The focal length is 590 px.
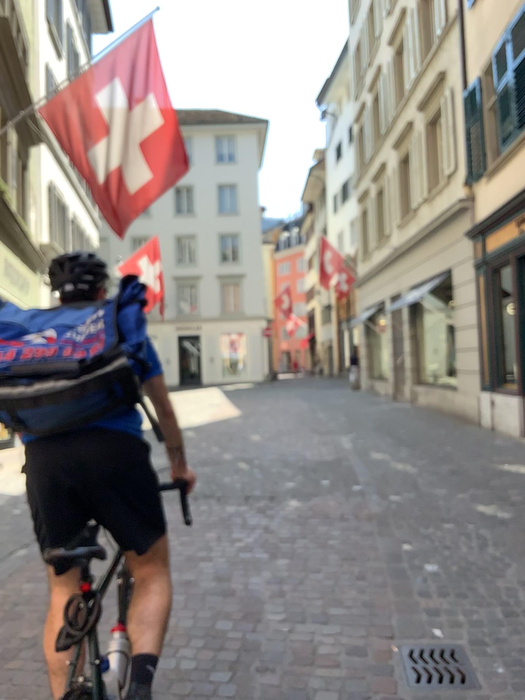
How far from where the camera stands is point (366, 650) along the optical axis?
2867mm

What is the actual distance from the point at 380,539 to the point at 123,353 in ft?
10.7

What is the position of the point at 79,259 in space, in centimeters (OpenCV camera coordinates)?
(-68, -33, 219)

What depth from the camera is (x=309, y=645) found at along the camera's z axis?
292cm

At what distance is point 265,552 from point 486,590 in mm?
1478

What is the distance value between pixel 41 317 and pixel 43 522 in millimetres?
636

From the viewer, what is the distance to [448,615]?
3.21 meters

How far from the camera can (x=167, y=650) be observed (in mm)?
2893

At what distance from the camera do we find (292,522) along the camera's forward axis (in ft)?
15.9

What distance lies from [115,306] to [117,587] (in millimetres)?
808

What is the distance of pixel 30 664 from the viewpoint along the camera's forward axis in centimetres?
283

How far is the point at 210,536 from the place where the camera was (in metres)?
4.56

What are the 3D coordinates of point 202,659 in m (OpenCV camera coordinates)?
(-0.29, 1.48, 2.81)

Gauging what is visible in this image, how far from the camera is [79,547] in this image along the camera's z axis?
1.62 meters

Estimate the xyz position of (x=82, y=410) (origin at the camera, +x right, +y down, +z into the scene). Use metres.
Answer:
(-0.50, 0.17, 1.62)

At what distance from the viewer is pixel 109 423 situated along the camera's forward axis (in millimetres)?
1721
